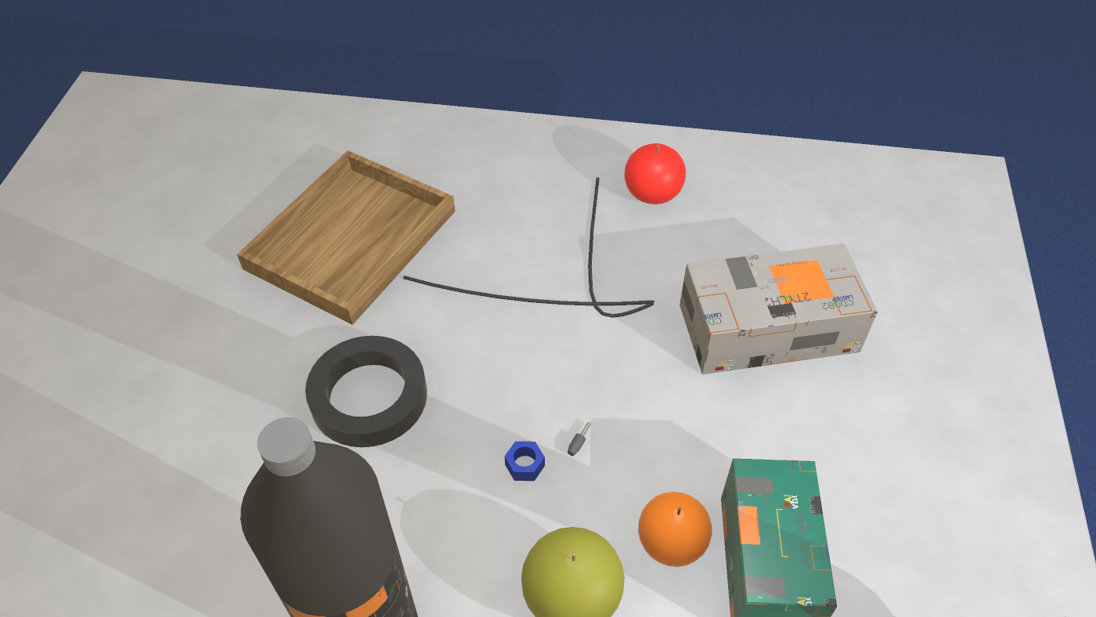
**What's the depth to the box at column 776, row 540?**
~75.7 cm.

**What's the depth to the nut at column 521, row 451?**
~88.2 cm.

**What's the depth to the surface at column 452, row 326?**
~98.4 cm.

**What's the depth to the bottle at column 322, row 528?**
~56.9 cm.

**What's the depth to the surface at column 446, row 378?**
~94.4 cm.

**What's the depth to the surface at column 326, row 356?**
~93.2 cm.

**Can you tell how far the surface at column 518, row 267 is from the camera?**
~103.5 cm.

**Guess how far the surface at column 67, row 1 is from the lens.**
~239.1 cm.

